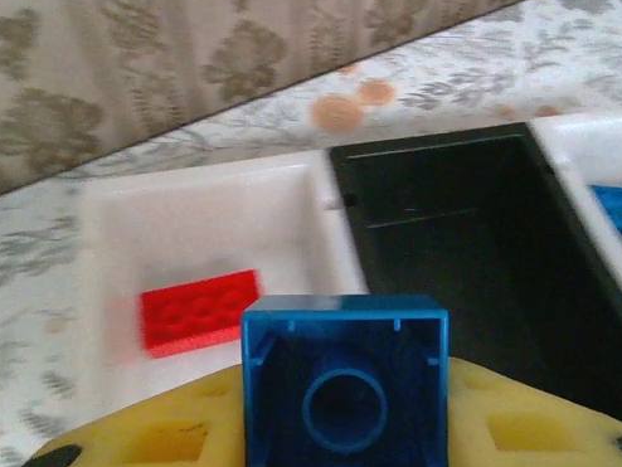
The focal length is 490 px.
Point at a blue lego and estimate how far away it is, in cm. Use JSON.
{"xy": [346, 371], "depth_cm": 7.9}
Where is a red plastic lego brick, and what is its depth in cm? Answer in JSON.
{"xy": [195, 315], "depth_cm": 25.9}
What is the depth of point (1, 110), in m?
0.288
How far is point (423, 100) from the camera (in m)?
0.392
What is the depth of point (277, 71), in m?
0.390
